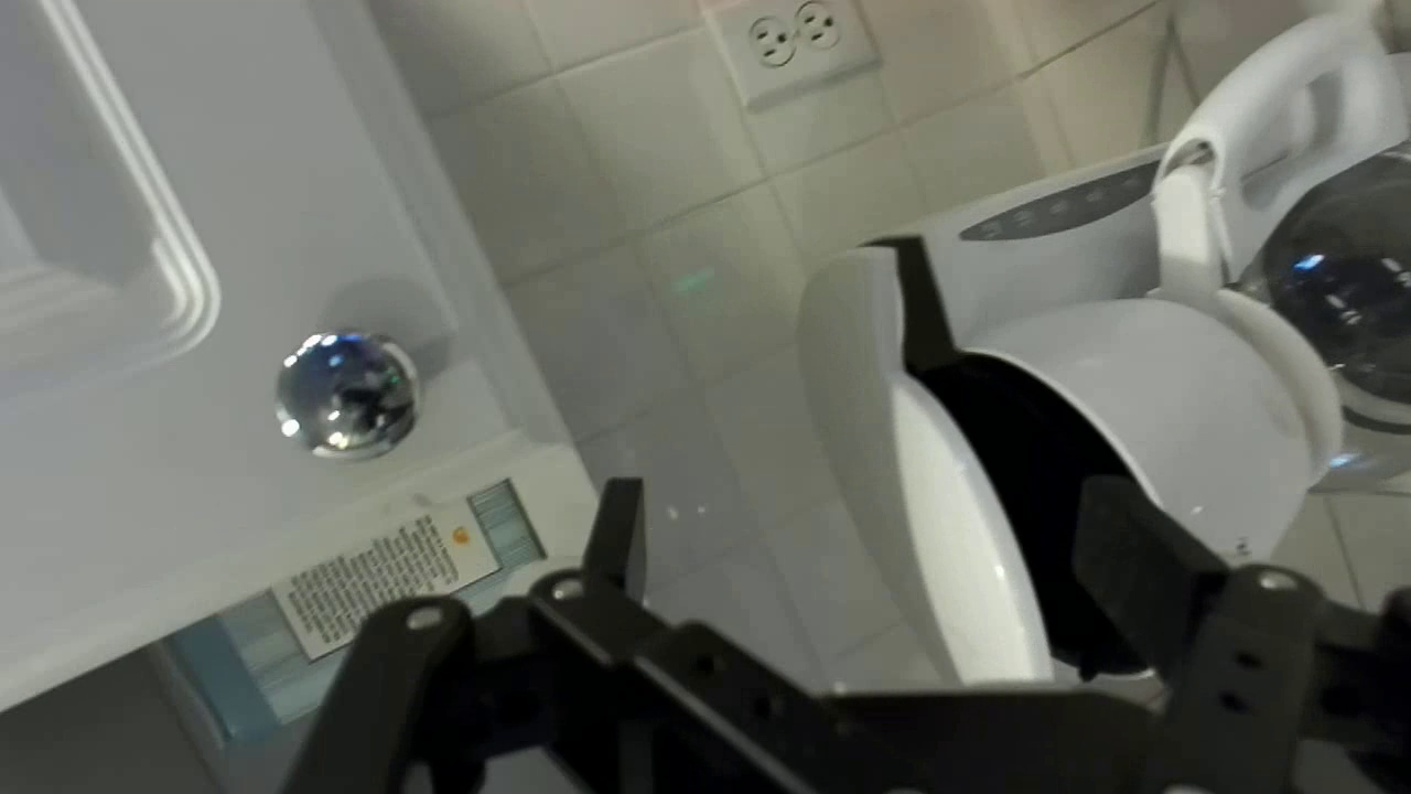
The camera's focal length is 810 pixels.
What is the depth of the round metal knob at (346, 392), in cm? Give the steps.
True span ≈ 2.9 cm
Opposite edges: (346, 332), (346, 459)
Span in pixels = 459 − 332 = 127 px
Depth = focal length × true span / span in pixels = 810 × 2.9 / 127 = 18.5 cm
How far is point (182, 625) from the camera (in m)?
0.191
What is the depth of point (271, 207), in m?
0.197
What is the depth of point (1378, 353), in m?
0.328
